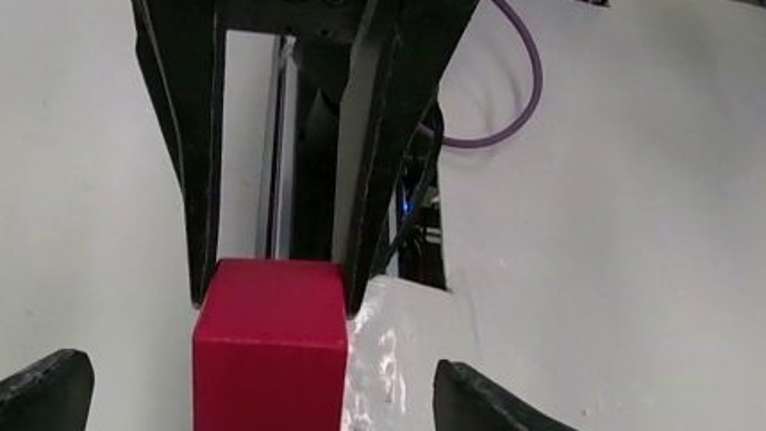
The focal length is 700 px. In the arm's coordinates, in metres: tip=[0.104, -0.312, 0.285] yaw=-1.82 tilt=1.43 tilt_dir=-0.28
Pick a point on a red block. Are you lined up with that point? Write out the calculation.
Red block: at (272, 342)
Going straight down, the gripper lands at: (257, 372)
Gap right in the image: about 0.001 m
Gap up in the image: about 0.000 m
Image right, in the arm's axes = (cos(yaw), sin(yaw)) = (cos(-1.82), sin(-1.82)) = (-0.247, -0.969)
Image up, in the arm's axes = (-sin(yaw), cos(yaw)) = (0.969, -0.247)
Move = gap right * image right + gap up * image up = 0.001 * (-0.247, -0.969) + 0.000 * (0.969, -0.247) = (0.000, -0.001) m
Goal = tip + move = (0.104, -0.312) + (0.000, -0.001) = (0.104, -0.313) m
Length of the move = sqrt(0.000^2 + (-0.001)^2) = 0.001 m
Lined up (within 0.02 m)? 0.001 < 0.02, so yes
